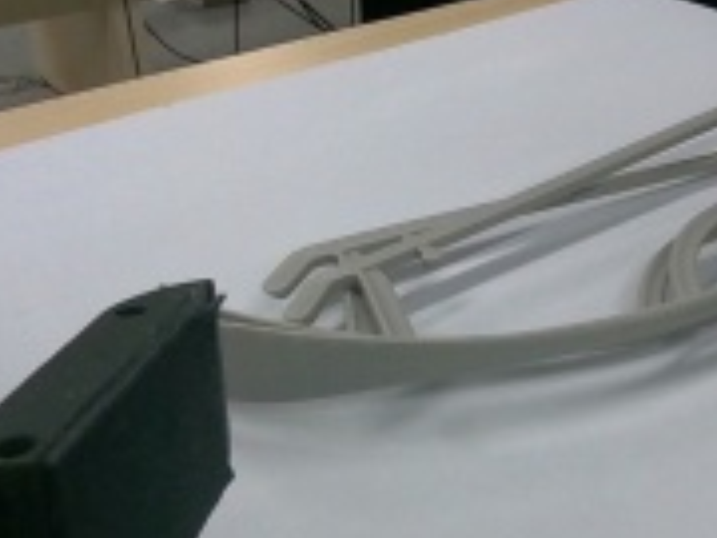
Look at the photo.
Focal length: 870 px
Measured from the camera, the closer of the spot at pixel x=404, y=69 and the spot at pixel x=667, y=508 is the spot at pixel x=667, y=508.
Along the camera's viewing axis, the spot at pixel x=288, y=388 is 286 mm out.
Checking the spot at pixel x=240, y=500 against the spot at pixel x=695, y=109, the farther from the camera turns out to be the spot at pixel x=695, y=109.
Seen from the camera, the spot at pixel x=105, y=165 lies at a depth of 432 mm.
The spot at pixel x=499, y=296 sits 331 mm from the camera.
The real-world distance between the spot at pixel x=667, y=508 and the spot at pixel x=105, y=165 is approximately 306 mm.
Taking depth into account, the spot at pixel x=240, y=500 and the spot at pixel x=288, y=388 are 43 mm apart.
